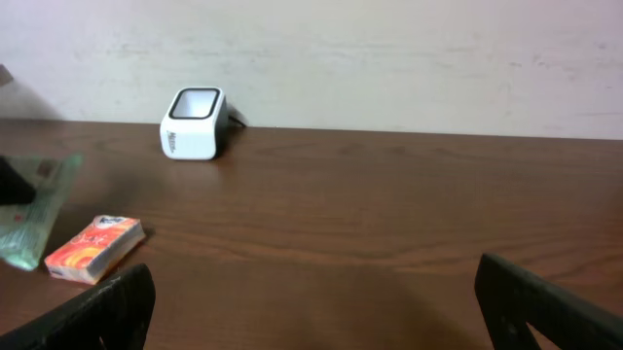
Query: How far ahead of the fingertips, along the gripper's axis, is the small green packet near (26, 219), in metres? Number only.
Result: 0.189
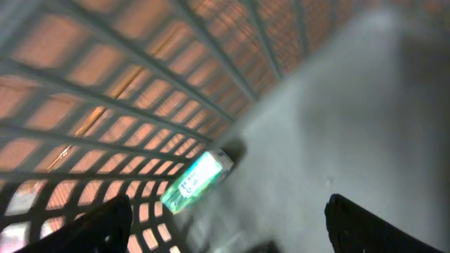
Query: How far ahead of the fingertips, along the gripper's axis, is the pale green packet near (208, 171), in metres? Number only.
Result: 0.113
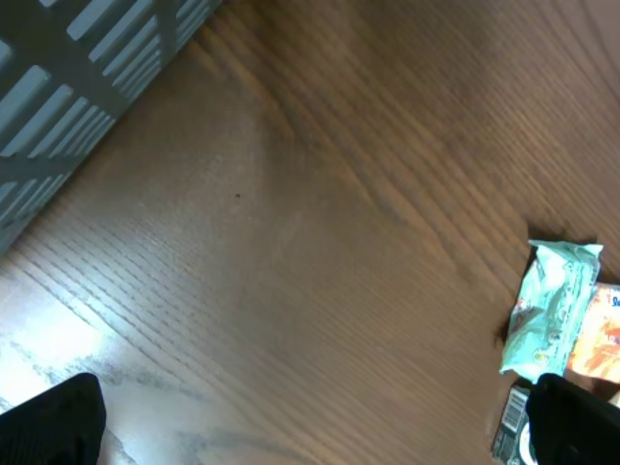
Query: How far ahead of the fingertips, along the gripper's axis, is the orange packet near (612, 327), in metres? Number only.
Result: 0.214
